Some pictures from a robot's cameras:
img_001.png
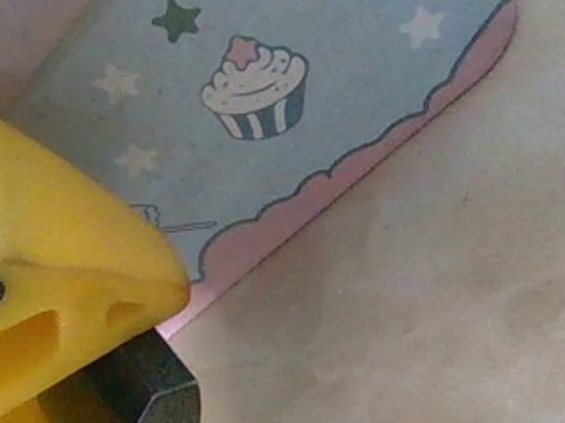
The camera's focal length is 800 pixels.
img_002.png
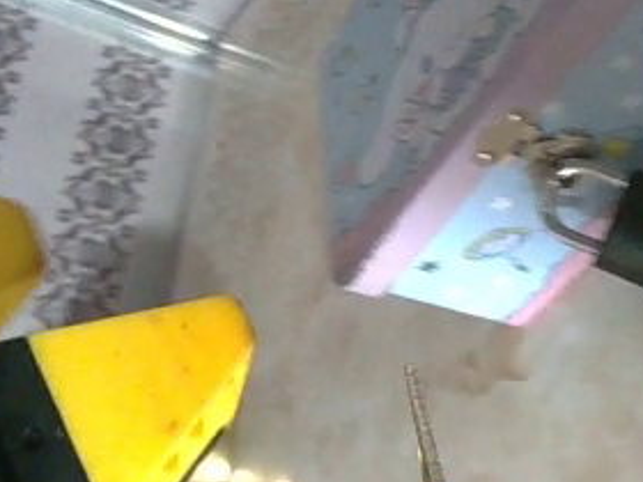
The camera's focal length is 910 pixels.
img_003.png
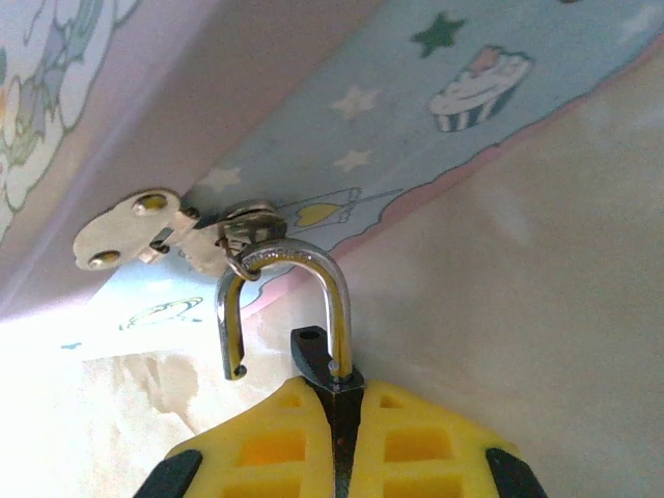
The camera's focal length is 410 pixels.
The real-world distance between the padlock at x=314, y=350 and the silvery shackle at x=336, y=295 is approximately 1.9 cm.
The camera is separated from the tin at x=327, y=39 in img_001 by 12.9 cm.
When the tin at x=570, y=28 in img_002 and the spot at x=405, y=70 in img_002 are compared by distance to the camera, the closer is the tin at x=570, y=28 in img_002.
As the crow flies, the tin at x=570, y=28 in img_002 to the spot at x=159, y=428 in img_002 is 14.7 cm.
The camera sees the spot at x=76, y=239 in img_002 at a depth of 88.9 cm.
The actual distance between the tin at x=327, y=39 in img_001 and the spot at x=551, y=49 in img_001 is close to 3.5 cm.
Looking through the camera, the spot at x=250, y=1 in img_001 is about 12.1 cm away.
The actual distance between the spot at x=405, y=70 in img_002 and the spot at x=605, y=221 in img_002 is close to 8.6 cm.
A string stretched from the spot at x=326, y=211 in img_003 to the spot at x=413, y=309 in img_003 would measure 3.5 cm.
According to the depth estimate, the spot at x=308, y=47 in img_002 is 67.1 cm from the camera.
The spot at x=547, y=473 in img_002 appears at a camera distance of 29.6 cm.
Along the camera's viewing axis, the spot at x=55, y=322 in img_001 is 9.3 cm out.
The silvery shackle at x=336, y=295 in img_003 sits 8.8 cm from the camera.
